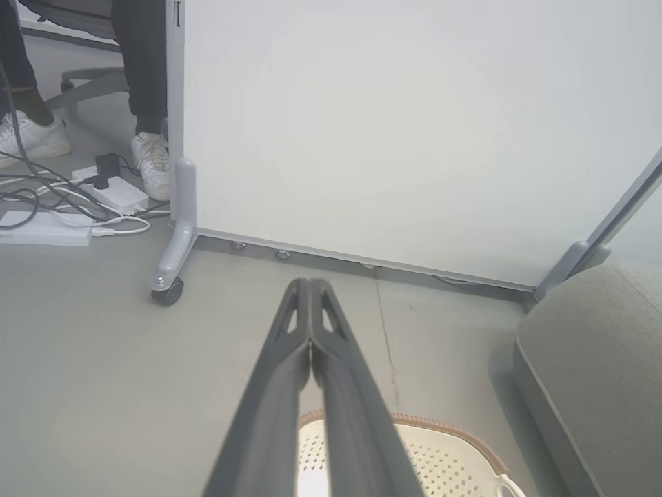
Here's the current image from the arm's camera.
In this picture, how far from the camera is the surface at (468, 342)? Answer: 82.4 cm
Check if the surface at (434, 41) is closer to camera than the surface at (436, 362). (yes/no) Answer: Yes
Between the surface at (3, 47) and the surface at (468, 342), how far is it? Answer: 140.3 cm
Camera distance of the surface at (3, 47)? Answer: 80.4 cm
Estimate how far from the lens the surface at (263, 310) is. Answer: 73.7 cm
Find the distance between the surface at (237, 292) and the camera. Answer: 76.3 cm
